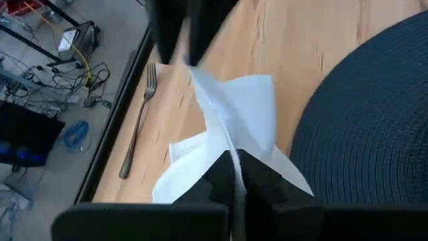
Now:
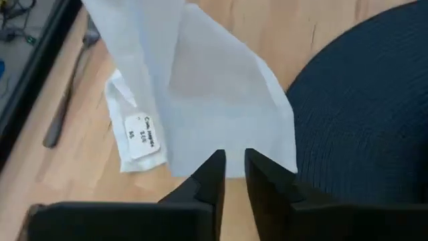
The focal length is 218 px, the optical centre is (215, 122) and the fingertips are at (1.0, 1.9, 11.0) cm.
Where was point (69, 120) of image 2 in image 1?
[136, 157]
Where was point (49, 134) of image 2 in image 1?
[122, 169]
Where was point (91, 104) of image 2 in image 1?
[151, 142]
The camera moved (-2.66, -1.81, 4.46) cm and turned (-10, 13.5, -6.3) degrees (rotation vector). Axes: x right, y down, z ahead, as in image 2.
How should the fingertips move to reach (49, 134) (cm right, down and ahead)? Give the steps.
In image 1: (122, 169)
Lens distortion: small
Without the rotation = (122, 169) rotated by (10, -13.5, 6.3) degrees = (53, 119)
Shift in y = 119 - 134 = -15 px
Pixels from centre = 119 - 122 = -3 px
Depth = (focal length * move down - pixels from centre * move ahead) / shift = (218 * (-1.81) - (-3) * 4.46) / (-15) = (-394.58 - (-13.38)) / (-15) = -381.2 / (-15) = 25.4 cm
Right of the camera ~ -19.6 cm
Down from the camera ~ 1.4 cm
From the fingertips = (right, down, depth) - fingertips = (-19.6, 1.4, 25.4) - (1.0, 1.9, 11.0) = (-20.6, -0.5, 14.4) cm
If I closed now, would that point be between the fingertips? no
